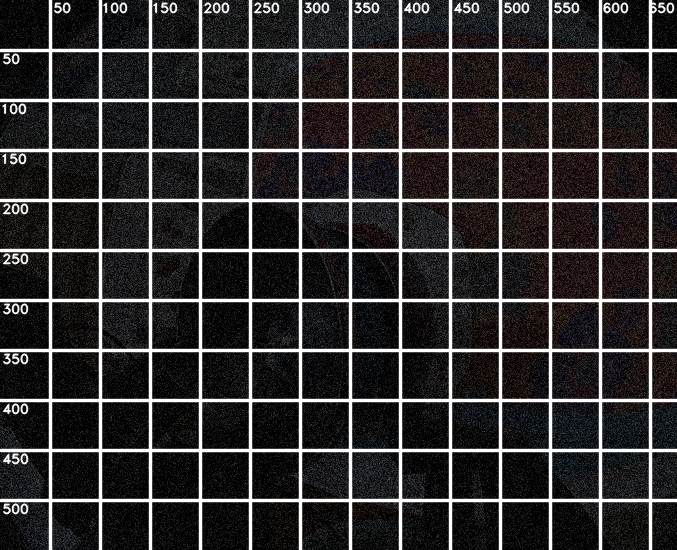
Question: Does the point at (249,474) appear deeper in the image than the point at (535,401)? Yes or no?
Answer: No

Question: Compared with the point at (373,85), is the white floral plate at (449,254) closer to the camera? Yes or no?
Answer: Yes

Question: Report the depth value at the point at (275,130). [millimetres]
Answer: 317mm

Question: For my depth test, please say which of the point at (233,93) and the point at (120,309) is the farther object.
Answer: The point at (233,93)

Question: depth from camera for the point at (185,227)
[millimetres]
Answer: 379mm

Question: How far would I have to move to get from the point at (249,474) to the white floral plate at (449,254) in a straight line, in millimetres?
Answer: 168mm

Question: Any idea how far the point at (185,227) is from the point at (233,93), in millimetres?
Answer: 298mm

